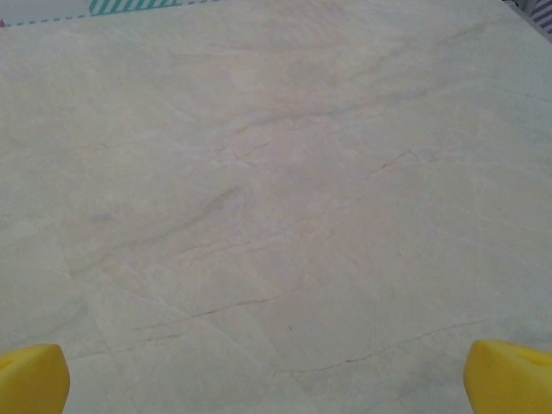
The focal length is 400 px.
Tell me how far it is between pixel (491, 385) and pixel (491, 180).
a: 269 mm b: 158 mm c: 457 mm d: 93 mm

b: 158 mm

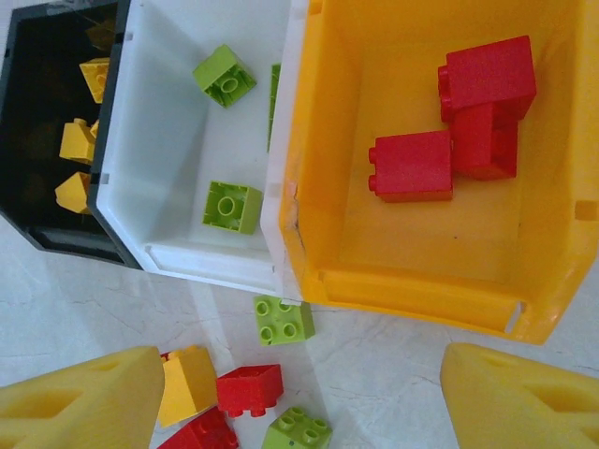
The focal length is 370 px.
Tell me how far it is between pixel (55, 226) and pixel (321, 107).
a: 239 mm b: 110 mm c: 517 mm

a: 239 mm

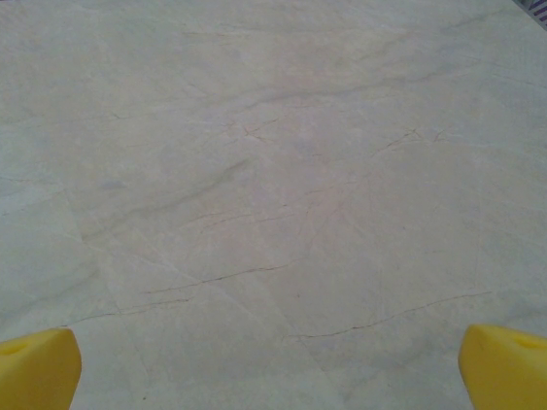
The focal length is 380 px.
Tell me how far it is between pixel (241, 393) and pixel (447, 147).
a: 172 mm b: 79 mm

a: 172 mm

